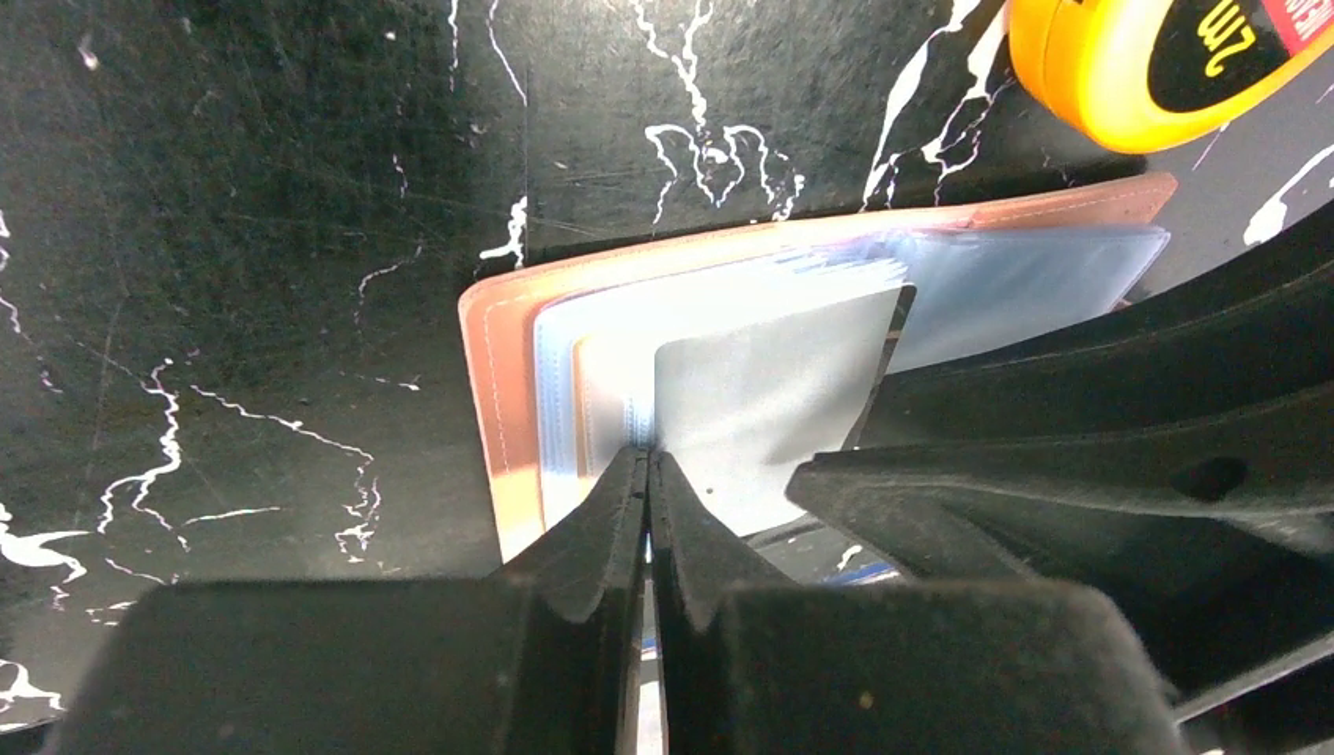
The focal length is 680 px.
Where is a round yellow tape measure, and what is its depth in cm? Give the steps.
Pixel: (1146, 69)
Opposite edges: (1018, 76), (1293, 76)
Apparent size = 1293 - 1018 = 275 px
True size: about 4.3 cm
Distance from the camera = focal length * true size / apparent size = 680 * 4.3 / 275 = 10.6 cm
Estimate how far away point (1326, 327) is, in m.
0.107
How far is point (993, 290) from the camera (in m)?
0.156
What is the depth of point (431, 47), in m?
0.082
